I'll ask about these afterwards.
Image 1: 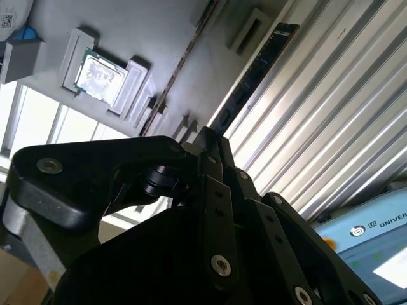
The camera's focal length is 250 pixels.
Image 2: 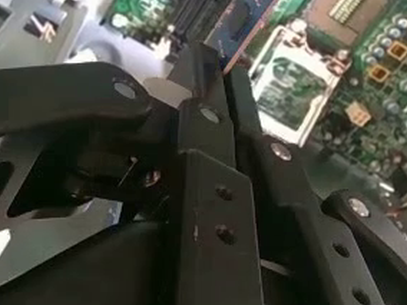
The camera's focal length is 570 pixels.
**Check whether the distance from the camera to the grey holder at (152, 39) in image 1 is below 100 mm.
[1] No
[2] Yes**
1

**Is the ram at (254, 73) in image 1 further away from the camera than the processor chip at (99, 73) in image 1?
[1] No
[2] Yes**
1

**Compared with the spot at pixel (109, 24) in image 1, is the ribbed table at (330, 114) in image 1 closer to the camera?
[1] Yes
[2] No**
2

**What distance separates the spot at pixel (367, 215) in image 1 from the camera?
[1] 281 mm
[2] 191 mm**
1

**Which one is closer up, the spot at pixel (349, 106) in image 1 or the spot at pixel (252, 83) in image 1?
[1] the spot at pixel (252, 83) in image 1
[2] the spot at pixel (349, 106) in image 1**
1

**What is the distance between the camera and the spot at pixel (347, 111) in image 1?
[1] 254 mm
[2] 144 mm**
1

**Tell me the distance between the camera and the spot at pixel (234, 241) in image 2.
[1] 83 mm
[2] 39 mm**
1

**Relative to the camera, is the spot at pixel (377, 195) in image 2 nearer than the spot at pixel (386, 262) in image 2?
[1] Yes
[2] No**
2

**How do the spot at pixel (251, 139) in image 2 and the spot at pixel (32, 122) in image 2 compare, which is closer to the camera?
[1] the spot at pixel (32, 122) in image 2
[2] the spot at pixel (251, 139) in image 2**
1

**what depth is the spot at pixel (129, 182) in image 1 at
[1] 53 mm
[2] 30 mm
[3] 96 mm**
3

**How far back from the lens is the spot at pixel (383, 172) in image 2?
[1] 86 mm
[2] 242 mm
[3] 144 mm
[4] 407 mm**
4

